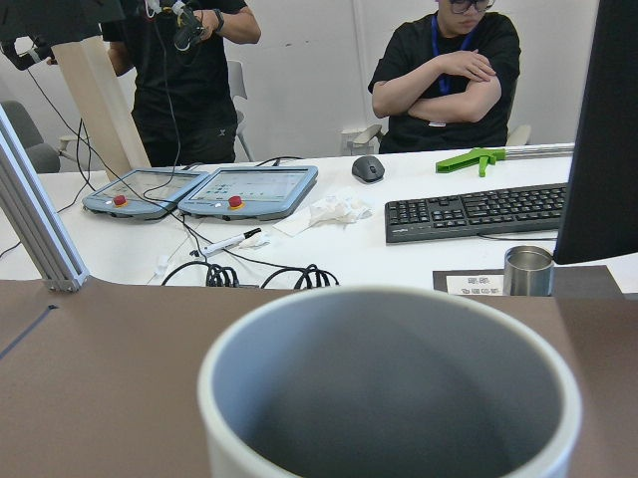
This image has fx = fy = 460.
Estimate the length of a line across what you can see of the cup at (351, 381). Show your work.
Actual span ≈ 8.5 cm
Edges: (198, 381), (574, 381)
Apparent span = 574 − 198 = 376 px
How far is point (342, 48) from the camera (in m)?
2.258
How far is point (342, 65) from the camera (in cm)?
230.4
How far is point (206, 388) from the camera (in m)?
0.104
